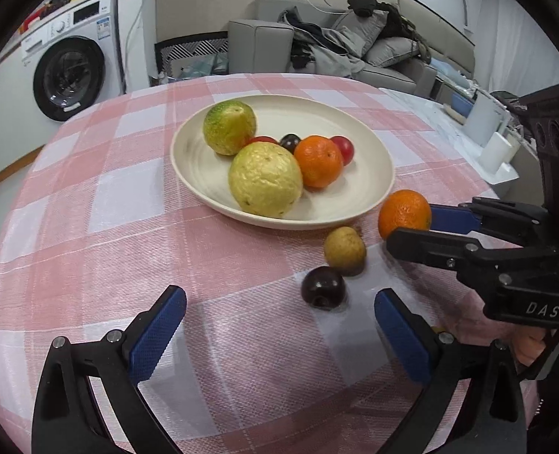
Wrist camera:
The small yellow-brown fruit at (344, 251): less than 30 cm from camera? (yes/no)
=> Yes.
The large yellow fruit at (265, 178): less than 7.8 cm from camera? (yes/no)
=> No.
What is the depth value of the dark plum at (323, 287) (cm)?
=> 11.5 cm.
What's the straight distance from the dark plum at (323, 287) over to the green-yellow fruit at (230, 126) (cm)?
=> 13.3 cm.
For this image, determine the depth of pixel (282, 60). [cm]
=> 84.5 cm.
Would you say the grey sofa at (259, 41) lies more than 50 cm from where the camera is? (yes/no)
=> Yes.
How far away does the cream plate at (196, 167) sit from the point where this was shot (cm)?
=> 18.1 cm.
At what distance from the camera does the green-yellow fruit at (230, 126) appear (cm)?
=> 16.1 cm.
